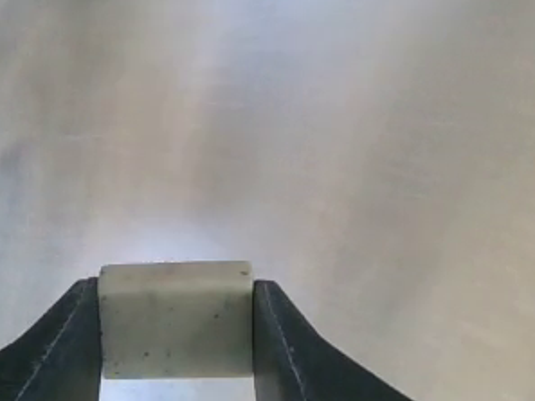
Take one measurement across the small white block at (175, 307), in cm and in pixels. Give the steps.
Real span ~ 2.3 cm
Opposite edges: (175, 263), (175, 378)
Apparent span = 378 - 263 = 115 px
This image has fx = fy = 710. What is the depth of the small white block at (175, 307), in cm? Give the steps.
Depth = focal length * real span / apparent span = 710 * 2.3 / 115 = 14.2 cm
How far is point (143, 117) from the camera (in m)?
0.22
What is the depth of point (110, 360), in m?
0.14
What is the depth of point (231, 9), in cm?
21.7
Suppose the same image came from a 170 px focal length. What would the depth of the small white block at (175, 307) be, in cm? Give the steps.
Depth = focal length * real span / apparent span = 170 * 2.3 / 115 = 3.4 cm
